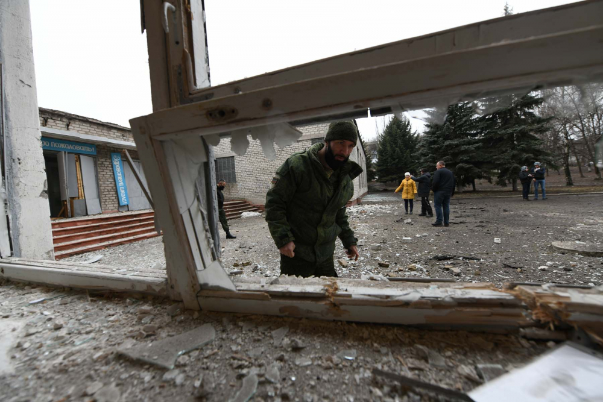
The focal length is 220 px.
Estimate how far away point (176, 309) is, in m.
1.135
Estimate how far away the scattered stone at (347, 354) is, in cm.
81.2
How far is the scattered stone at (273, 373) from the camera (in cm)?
75.9
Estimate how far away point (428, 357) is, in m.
0.772
